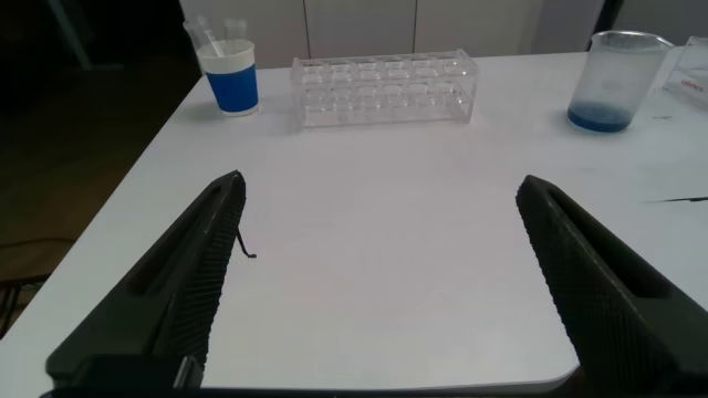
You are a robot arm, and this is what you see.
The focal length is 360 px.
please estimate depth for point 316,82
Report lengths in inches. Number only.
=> 18.0
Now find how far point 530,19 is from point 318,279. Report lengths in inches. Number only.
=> 43.9
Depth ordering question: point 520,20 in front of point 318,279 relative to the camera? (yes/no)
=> No.
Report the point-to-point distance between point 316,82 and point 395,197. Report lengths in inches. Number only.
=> 7.6
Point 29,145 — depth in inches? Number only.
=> 78.4
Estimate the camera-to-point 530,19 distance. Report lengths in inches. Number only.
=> 41.4
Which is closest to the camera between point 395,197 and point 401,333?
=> point 401,333
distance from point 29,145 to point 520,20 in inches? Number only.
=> 98.5
